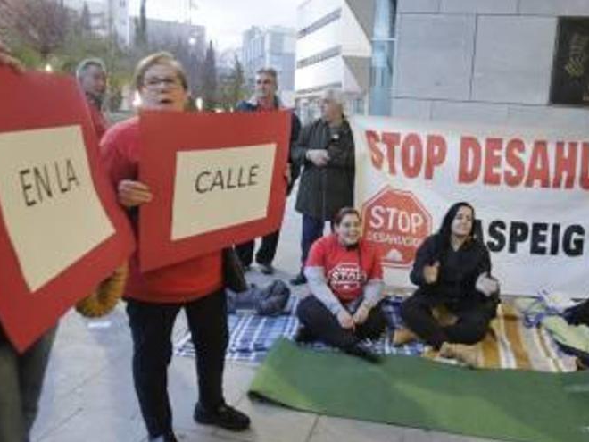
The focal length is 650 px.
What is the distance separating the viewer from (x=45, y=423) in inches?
126

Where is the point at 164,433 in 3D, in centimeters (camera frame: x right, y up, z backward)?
(-57, -93, -285)

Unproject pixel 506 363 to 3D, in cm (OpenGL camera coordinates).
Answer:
(139, -93, -426)

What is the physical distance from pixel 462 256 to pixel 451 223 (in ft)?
0.82

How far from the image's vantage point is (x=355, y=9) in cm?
1051

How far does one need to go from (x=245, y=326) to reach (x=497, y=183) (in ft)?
8.37

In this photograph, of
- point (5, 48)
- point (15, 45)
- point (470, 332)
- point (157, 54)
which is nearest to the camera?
point (5, 48)

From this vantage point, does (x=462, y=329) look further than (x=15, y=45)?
No

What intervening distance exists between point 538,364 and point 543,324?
704 mm

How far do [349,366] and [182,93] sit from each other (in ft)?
7.18

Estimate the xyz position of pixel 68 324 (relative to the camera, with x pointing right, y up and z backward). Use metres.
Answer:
(-1.59, -0.73, -4.60)

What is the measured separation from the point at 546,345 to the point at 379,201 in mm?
1844

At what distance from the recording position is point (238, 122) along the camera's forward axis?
2732mm

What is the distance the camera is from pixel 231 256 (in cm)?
294

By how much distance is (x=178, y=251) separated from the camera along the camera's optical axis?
8.09ft

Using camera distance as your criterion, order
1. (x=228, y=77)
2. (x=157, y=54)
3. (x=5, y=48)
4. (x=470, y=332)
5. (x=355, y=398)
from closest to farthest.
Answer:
(x=5, y=48), (x=157, y=54), (x=355, y=398), (x=470, y=332), (x=228, y=77)

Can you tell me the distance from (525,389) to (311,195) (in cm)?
252

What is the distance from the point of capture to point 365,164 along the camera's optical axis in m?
5.66

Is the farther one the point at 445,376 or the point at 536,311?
the point at 536,311

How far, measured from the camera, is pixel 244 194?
111 inches

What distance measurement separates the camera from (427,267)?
4675 mm

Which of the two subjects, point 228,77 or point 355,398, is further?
point 228,77

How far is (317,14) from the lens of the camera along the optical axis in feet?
201
